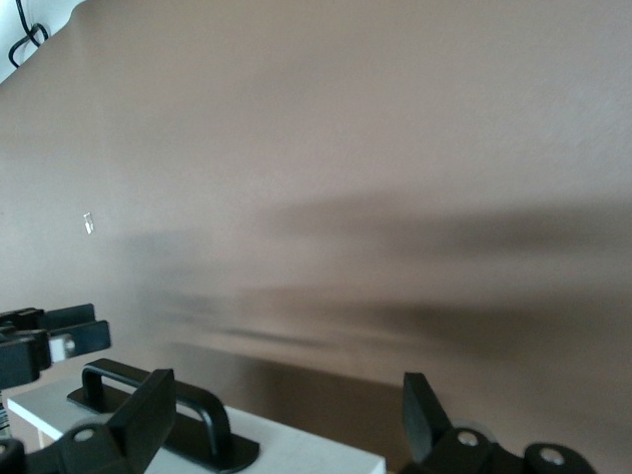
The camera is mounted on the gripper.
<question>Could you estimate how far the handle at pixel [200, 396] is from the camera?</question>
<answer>213 millimeters</answer>
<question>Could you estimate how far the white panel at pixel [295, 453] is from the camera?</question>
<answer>203 millimeters</answer>
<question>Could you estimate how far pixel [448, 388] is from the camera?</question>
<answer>299 millimeters</answer>
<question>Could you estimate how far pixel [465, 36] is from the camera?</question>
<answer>257 millimeters</answer>
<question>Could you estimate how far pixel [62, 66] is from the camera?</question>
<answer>582 millimeters</answer>
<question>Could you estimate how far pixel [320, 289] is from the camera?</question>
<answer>358 millimeters</answer>
